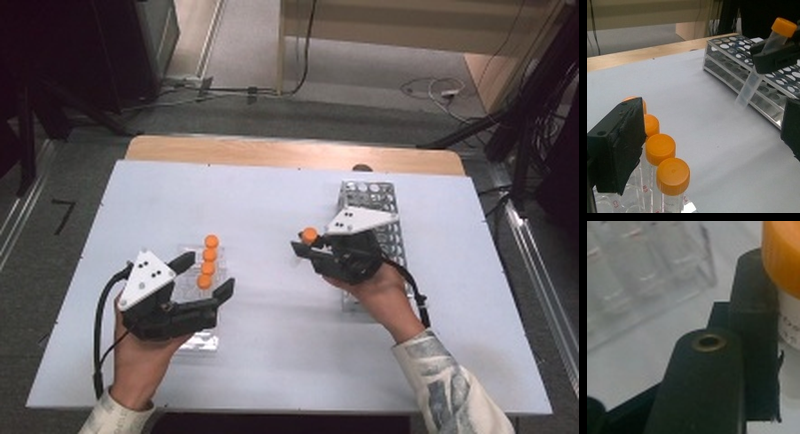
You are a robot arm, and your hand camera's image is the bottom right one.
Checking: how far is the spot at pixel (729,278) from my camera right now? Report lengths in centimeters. 28.3 cm
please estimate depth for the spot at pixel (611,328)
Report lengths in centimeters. 27.0 cm
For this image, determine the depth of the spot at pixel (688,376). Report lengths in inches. 2.6 in
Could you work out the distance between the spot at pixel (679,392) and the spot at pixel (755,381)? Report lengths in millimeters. 20 mm
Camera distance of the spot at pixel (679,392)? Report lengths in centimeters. 6.3 cm
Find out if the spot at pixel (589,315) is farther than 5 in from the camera yes
